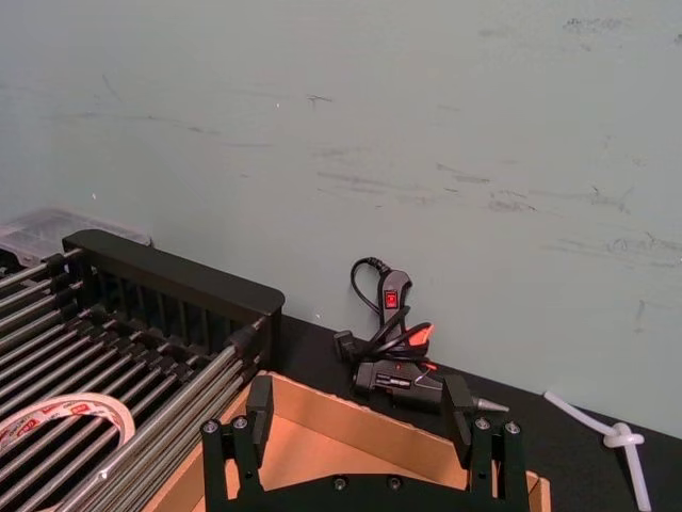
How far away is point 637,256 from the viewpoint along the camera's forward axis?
287mm

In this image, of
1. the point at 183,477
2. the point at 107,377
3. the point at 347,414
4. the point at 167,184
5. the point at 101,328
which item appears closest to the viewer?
the point at 183,477

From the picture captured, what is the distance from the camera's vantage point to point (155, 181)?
43.6 centimetres

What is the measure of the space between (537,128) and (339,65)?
14.8 centimetres

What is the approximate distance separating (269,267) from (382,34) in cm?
23.3

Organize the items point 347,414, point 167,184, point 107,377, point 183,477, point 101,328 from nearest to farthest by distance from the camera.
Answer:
point 183,477 → point 347,414 → point 107,377 → point 101,328 → point 167,184

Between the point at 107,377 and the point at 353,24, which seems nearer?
the point at 353,24

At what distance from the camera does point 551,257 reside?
31.0 cm

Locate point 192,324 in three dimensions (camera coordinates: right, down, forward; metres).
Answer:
(-0.126, 0.052, 0.348)

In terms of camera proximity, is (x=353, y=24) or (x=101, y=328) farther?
(x=101, y=328)

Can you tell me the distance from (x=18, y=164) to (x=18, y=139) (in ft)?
0.119

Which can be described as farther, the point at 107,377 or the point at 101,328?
the point at 101,328

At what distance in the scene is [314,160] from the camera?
0.353 meters

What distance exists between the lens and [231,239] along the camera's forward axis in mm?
427

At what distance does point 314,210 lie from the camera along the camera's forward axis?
0.373 meters

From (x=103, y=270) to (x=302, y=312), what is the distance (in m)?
0.185

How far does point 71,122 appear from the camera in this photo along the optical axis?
1.472 feet

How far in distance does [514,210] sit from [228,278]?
22.2 centimetres

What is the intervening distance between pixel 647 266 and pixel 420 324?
0.545 feet

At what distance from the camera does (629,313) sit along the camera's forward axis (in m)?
0.306

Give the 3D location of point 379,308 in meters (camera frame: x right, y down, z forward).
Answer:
(0.030, 0.039, 0.352)

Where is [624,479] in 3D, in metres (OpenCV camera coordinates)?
(0.203, 0.157, 0.300)

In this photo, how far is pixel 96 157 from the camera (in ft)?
1.496
